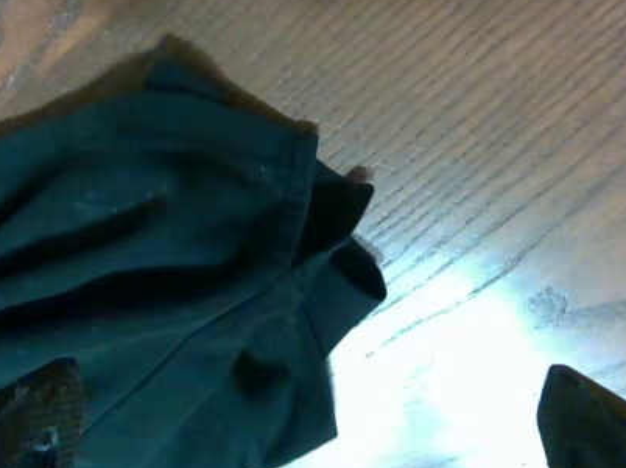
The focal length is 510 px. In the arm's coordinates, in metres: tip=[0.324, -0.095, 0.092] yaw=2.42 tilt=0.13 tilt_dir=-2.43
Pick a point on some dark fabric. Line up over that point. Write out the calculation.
Dark fabric: pixel (145, 252)
Going straight down, the gripper lands at: (307, 232)
Offset right in the image ≈ -0.062 m
Offset up in the image ≈ -0.008 m
Image right, in the arm's axes = (cos(yaw), sin(yaw)) = (cos(2.42), sin(2.42)) = (-0.751, 0.661)
Image up, in the arm's axes = (-sin(yaw), cos(yaw)) = (-0.661, -0.751)
Move = offset right * image right + offset up * image up = -0.062 * (-0.751, 0.661) + (-0.008) * (-0.661, -0.751) = (0.052, -0.035) m
Goal = tip + move = (0.324, -0.095) + (0.052, -0.035) = (0.376, -0.130) m
Distance to move = sqrt(0.052^2 + (-0.035)^2) = 0.063 m
Already lined up (within 0.02 m)? 0.063 >= 0.02, so no
